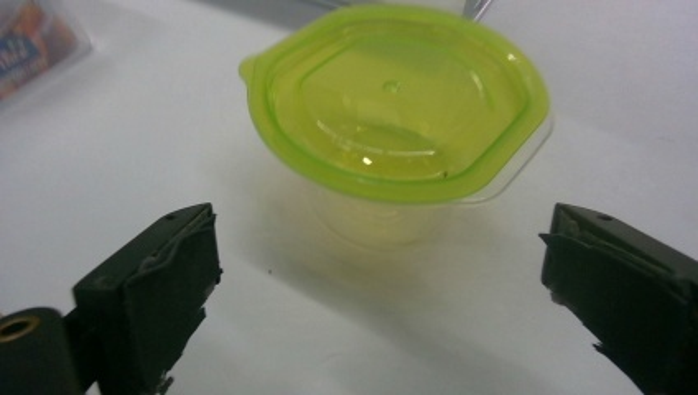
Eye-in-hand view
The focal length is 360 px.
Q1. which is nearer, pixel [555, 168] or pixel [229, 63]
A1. pixel [555, 168]

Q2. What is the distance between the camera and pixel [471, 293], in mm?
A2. 152

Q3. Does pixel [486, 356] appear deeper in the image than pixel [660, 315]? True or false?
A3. True.

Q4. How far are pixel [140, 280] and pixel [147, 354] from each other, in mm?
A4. 13

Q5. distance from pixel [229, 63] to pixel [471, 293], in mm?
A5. 213

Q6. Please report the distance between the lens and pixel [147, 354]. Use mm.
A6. 62

